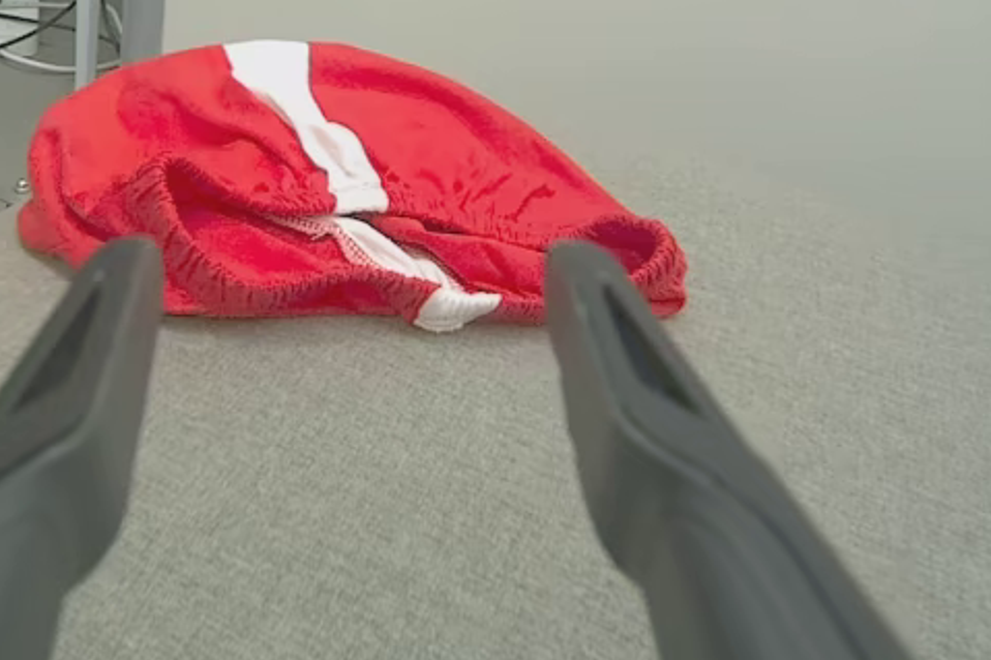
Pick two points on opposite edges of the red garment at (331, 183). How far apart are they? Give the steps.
Actual size ≈ 24.1 cm
Endpoints: (29, 164), (615, 202)
Size in pixels = √((615 - 29)² + (202 - 164)²) = 587 px
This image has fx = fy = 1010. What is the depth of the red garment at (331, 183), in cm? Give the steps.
Distance = focal length · actual size / size in pixels = 1010 · 24.1 / 587 = 41.5 cm
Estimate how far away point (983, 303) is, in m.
0.431
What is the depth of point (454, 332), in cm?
34.7
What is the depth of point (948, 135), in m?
0.754
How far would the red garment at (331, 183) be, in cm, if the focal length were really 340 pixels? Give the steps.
Distance = focal length · actual size / size in pixels = 340 · 24.1 / 587 = 14.0 cm
